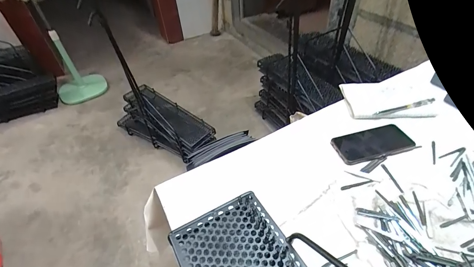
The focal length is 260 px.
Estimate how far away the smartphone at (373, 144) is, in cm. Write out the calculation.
Edges: (337, 153), (408, 136)
Actual size across the view ≈ 16.0 cm
Size in pixels = √((408 − 337)² + (153 − 136)²) = 73 px
Distance = focal length × actual size / size in pixels = 260 × 16.0 / 73 = 57.0 cm
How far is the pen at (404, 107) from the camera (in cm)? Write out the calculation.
Edges: (374, 115), (435, 99)
Actual size across the view ≈ 15.7 cm
Size in pixels = √((435 − 374)² + (115 − 99)²) = 63 px
Distance = focal length × actual size / size in pixels = 260 × 15.7 / 63 = 64.8 cm
